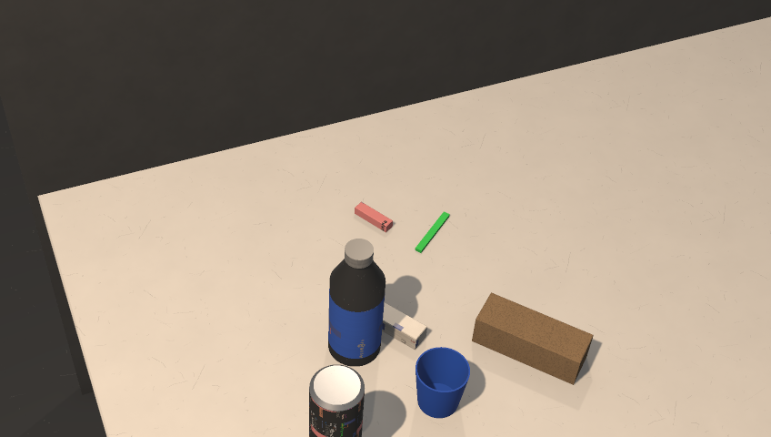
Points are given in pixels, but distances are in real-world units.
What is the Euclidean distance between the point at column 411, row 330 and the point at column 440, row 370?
0.064 m
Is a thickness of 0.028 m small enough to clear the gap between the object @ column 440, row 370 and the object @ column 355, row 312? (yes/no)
yes
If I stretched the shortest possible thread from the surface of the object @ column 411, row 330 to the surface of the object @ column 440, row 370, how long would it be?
0.046 m
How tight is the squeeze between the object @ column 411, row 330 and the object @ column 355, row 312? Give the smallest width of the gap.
0.005 m
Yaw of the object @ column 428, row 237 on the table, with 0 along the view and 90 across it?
27 deg
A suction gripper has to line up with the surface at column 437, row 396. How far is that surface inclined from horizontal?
85 deg
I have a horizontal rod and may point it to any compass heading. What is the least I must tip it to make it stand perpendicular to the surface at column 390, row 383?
90 deg
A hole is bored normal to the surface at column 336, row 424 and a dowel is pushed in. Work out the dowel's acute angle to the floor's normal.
90 deg
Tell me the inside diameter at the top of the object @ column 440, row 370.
0.055 m
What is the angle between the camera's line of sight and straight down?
43 deg
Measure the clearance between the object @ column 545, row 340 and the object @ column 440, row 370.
0.064 m
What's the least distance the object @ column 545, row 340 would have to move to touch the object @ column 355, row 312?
0.105 m
